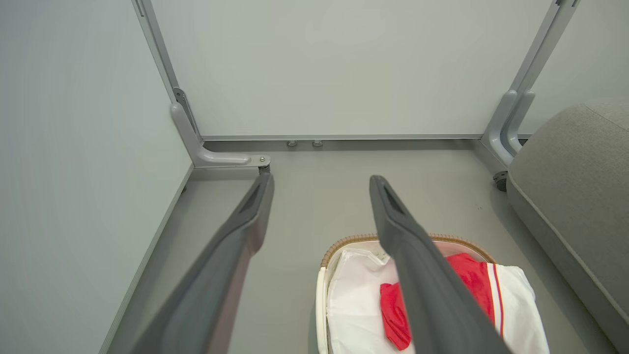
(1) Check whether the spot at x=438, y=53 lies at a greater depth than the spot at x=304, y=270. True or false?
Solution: true
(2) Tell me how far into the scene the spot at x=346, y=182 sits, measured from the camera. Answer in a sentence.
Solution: The distance between the camera and the spot at x=346, y=182 comes out to 72.9 centimetres.
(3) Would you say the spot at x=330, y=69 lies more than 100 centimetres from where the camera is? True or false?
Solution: false
